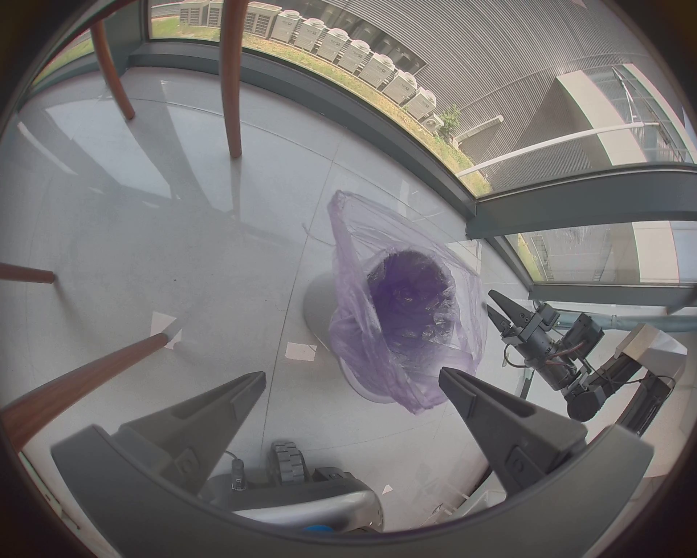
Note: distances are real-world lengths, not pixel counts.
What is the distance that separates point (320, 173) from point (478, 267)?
0.829 m

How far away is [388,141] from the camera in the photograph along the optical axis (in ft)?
1.582

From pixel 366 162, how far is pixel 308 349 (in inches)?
20.77

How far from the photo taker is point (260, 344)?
369mm

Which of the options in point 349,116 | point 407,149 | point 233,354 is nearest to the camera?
point 233,354

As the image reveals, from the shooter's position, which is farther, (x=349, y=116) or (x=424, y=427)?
(x=424, y=427)

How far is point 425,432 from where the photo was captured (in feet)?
2.159

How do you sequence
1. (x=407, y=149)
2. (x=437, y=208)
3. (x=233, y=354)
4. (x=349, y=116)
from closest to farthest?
(x=233, y=354), (x=349, y=116), (x=407, y=149), (x=437, y=208)

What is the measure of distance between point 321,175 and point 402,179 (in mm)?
287

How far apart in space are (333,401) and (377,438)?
27.2 centimetres

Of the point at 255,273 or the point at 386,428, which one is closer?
the point at 255,273

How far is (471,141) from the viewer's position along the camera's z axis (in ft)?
1.514

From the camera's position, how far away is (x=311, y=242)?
424 mm

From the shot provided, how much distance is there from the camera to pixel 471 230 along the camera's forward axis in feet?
2.365

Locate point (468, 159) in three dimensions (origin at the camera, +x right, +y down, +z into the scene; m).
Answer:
(0.437, -0.432, 0.538)

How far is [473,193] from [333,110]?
0.657 metres

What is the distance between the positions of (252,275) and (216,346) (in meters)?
0.165

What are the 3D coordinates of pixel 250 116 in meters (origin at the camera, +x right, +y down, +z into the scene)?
(-0.239, -0.398, 0.338)

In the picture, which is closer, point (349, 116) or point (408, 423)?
point (349, 116)

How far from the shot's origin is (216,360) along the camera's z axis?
32.3 cm

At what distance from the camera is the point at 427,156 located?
0.555m

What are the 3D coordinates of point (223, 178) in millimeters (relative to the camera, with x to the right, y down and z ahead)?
(-265, -214, 326)

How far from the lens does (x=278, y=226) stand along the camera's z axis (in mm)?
388
